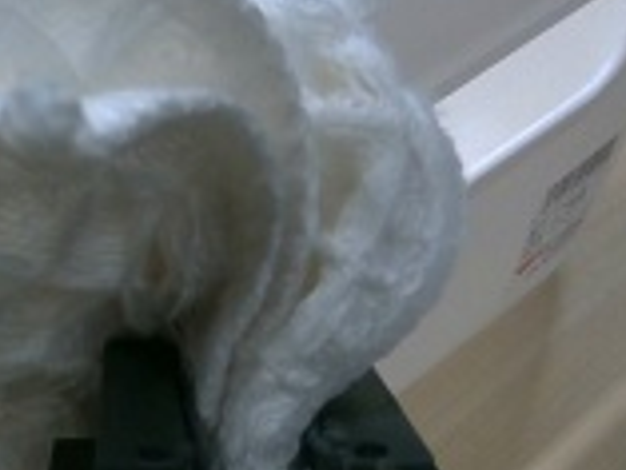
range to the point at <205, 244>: 8.6 cm
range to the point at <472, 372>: 24.0 cm
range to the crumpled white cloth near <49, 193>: 8.1 cm
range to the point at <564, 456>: 22.4 cm
